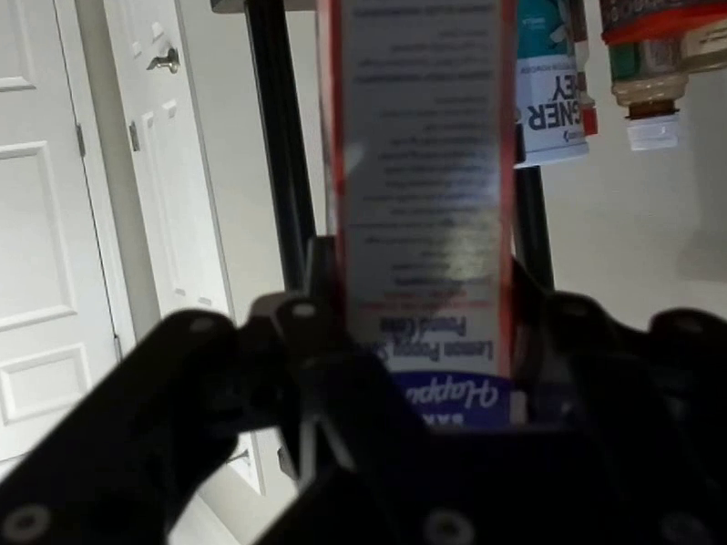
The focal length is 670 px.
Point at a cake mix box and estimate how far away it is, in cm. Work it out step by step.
Pixel: (425, 117)
Edge pixels: (326, 156), (514, 156)
Span in the image = 514 - 326 = 188 px
Real span ≈ 3.8 cm
Distance from the camera = focal length × real span / span in the image = 670 × 3.8 / 188 = 13.5 cm
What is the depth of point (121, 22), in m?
2.166
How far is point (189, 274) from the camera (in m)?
2.028
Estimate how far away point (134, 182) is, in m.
2.394
